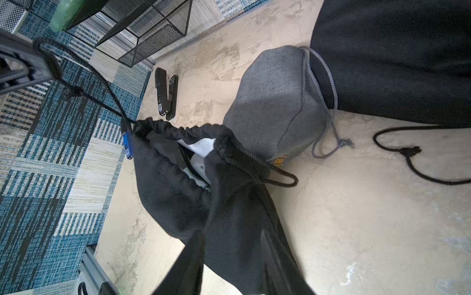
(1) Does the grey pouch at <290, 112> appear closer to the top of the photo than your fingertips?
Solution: yes
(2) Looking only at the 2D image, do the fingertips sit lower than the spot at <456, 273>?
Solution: no
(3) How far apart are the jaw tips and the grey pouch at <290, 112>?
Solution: 6.9 in
